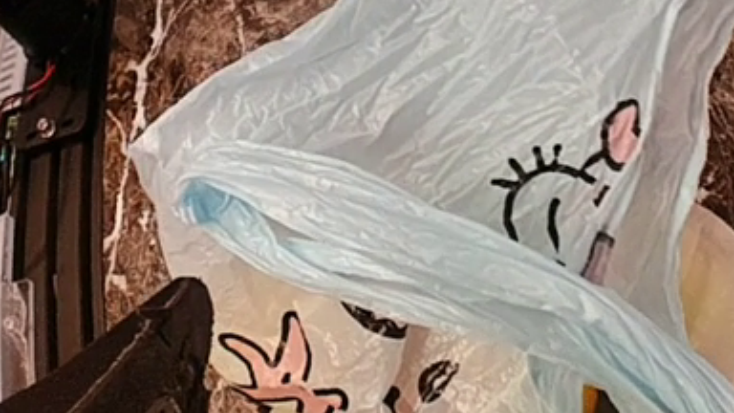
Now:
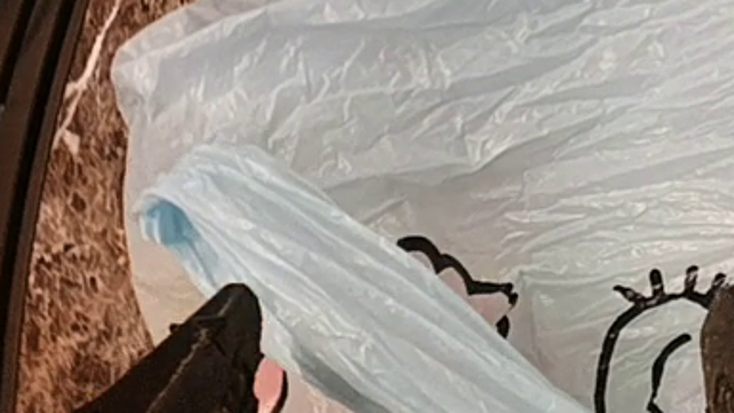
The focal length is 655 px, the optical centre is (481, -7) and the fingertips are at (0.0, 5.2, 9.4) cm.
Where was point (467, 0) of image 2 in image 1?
[334, 32]
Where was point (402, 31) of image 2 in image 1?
[303, 66]
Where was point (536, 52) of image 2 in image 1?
[390, 49]
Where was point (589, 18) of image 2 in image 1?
[418, 17]
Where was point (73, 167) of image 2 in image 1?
[126, 300]
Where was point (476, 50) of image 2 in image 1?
[352, 61]
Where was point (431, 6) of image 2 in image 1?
[312, 42]
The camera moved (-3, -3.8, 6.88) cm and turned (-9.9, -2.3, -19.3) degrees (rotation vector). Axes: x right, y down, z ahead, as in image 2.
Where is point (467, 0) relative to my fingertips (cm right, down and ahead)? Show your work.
Same point in image 1: (334, 32)
Lens distortion: small
Corrected for the turn = (334, 32) rotated by (9.9, 2.3, 19.3) degrees = (374, -126)
Parallax in y = -126 − 0 = -126 px
Pixels from centre = -126 − (-7) = -119 px
Depth = (focal length × move down − pixels from centre × move ahead) ÷ parallax = (655 × (-3.8) − (-119) × 6.88) ÷ (-126) = (-2489 − (-818.72)) ÷ (-126) = -1670.28 ÷ (-126) = 13.3 cm
Right of the camera = (x − centre x) × depth ÷ focal length = (467 − 481) × 13.3 ÷ 655 = -0.3 cm
Down from the camera = (y − centre y) × depth ÷ focal length = (0 − (-7)) × 13.3 ÷ 655 = 0.1 cm
From the fingertips = (right, down, depth) − fingertips = (-0.3, 0.1, 13.3) − (0.0, 5.2, 9.4) = (-0.3, -5.1, 3.9) cm
Between the fingers? no
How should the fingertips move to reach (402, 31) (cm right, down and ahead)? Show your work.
Same point in image 1: (303, 66)
Lens distortion: small
Corrected for the turn = (303, 66) rotated by (9.9, 2.3, 19.3) degrees = (335, -104)
Parallax in y = -104 − 31 = -135 px
Pixels from centre = -104 − (-7) = -97 px
Depth = (focal length × move down − pixels from centre × move ahead) ÷ parallax = (655 × (-3.8) − (-97) × 6.88) ÷ (-135) = (-2489 − (-667.36)) ÷ (-135) = -1821.64 ÷ (-135) = 13.5 cm
Right of the camera = (x − centre x) × depth ÷ focal length = (402 − 481) × 13.5 ÷ 655 = -1.6 cm
Down from the camera = (y − centre y) × depth ÷ focal length = (31 − (-7)) × 13.5 ÷ 655 = 0.8 cm
From the fingertips = (right, down, depth) − fingertips = (-1.6, 0.8, 13.5) − (0.0, 5.2, 9.4) = (-1.6, -4.4, 4.1) cm
Between the fingers? no
